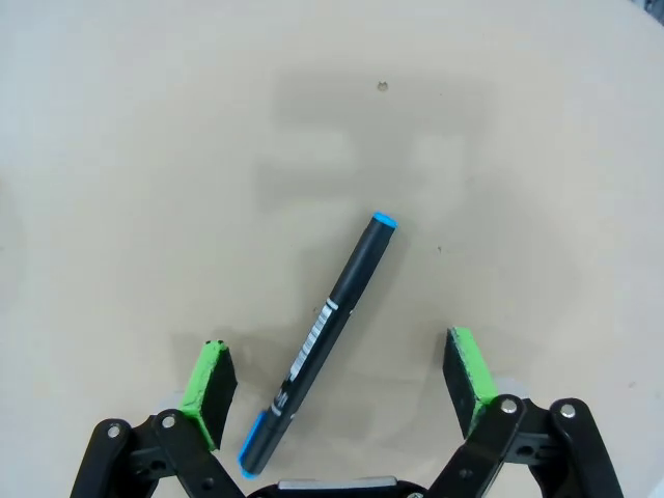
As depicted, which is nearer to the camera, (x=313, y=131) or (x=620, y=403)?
(x=313, y=131)

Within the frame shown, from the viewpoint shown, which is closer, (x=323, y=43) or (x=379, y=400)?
(x=323, y=43)

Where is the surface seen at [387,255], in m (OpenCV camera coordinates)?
(0.020, 0.000, 0.135)

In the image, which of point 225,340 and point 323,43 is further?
point 225,340

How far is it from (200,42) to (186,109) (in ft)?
0.087

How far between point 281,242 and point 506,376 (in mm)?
111

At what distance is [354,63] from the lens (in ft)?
0.389

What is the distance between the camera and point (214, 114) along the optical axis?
0.124m

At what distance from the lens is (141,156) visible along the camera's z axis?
128 mm

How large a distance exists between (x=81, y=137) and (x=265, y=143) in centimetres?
8.1

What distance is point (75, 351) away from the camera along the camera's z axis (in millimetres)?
152

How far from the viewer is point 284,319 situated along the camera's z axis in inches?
5.60

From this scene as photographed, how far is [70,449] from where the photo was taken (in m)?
0.172

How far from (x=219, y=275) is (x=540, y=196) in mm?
126

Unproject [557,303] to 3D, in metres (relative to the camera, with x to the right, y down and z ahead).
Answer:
(0.095, 0.020, 0.138)

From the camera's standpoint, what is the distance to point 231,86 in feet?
0.399

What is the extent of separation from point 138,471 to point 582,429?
121 mm

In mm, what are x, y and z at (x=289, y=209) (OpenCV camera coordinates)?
(-15, -17, 132)

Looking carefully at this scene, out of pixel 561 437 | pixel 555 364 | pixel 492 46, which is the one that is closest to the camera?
pixel 561 437

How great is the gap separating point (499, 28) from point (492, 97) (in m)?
0.028

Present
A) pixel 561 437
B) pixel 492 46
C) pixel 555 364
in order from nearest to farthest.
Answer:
1. pixel 561 437
2. pixel 492 46
3. pixel 555 364

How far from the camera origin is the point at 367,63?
11.8 centimetres

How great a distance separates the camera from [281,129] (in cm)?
12.5
